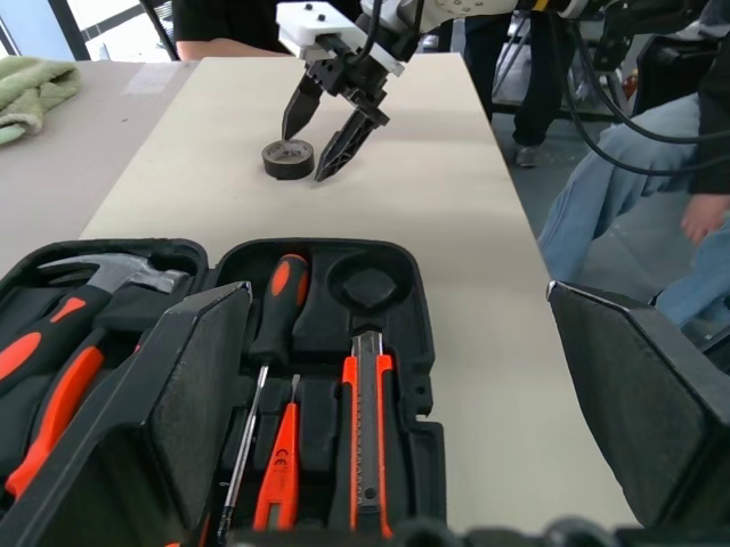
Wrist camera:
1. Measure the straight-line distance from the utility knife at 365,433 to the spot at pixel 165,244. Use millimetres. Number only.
206
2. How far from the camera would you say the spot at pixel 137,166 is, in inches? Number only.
18.3
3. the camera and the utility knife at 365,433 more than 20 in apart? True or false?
False
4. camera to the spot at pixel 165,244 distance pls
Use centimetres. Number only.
32.9
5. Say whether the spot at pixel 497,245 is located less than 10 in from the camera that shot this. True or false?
False
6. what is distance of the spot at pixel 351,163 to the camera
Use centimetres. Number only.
45.5
